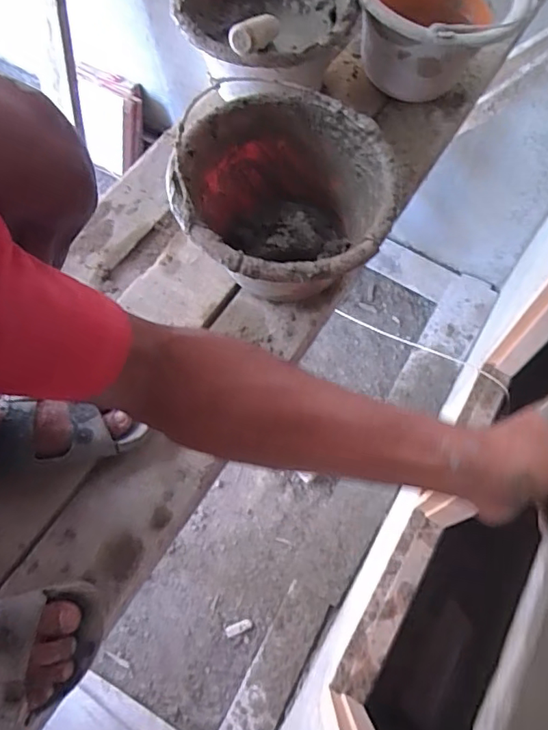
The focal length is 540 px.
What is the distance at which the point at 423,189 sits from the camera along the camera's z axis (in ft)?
8.673

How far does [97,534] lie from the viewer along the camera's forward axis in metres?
0.605

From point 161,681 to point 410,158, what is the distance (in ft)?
7.686

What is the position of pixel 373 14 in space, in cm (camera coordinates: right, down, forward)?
(13.4, -47.7, 67.5)

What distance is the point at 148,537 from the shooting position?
1.953ft

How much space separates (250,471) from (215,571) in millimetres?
447

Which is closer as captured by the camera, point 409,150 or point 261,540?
point 409,150

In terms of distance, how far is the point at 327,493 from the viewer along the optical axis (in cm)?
255.4

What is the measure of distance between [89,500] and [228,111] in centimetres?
47.4

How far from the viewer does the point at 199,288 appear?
2.328 feet

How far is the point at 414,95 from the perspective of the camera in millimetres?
817

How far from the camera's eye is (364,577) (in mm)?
2388

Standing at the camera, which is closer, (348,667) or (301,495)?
(348,667)

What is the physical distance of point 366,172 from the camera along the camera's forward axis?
2.009 ft

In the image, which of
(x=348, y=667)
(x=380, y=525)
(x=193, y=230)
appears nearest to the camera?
(x=193, y=230)

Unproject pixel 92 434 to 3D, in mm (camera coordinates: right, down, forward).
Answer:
(-194, 72, 600)

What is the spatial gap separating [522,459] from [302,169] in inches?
19.12

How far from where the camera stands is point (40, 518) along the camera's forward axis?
0.614 meters

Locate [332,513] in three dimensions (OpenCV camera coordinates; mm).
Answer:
(274, 672, 2525)

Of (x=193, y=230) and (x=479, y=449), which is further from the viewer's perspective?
(x=193, y=230)

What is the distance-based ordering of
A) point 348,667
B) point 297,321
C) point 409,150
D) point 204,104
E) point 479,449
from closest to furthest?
point 479,449 → point 204,104 → point 297,321 → point 409,150 → point 348,667

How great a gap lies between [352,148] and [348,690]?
1.411 metres

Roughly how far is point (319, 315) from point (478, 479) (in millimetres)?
402
